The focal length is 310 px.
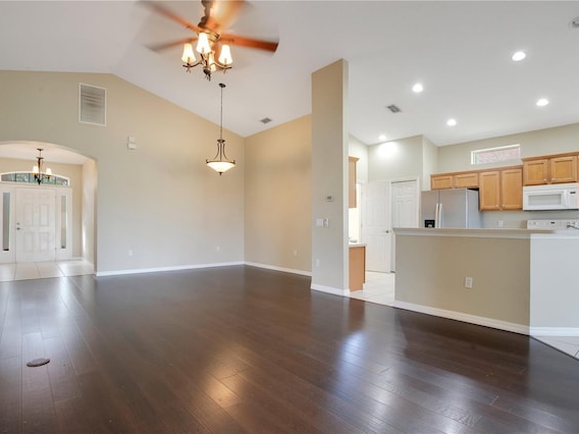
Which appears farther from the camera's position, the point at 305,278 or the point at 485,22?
the point at 305,278

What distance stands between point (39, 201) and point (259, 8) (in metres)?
8.95

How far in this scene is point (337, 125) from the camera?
4.98 meters

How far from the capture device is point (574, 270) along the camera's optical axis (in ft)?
10.4

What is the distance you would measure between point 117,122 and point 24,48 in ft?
6.24

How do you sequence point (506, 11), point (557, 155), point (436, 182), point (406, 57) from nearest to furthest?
point (506, 11) → point (406, 57) → point (557, 155) → point (436, 182)

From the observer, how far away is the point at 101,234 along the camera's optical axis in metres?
6.41

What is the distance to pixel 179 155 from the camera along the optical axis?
7525 mm

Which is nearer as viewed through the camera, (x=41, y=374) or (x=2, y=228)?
(x=41, y=374)

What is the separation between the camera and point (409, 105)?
5.76 meters

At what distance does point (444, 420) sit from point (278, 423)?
0.95 metres

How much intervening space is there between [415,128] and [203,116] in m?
5.04

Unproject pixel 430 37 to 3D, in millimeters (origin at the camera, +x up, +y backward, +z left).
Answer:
(2324, -4029, -1823)

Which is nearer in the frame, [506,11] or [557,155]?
[506,11]

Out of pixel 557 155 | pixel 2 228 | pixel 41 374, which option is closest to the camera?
pixel 41 374

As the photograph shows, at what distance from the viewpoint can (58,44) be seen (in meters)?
5.04

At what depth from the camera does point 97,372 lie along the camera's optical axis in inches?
92.1

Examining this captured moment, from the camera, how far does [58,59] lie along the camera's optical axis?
5.48 m

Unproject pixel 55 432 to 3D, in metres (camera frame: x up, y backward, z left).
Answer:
(-1.16, -1.66, 1.26)

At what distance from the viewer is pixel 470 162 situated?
6.91 metres

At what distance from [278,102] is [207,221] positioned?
11.4ft

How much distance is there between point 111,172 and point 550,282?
294 inches

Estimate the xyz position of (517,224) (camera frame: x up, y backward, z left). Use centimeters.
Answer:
(-15, -616, -449)
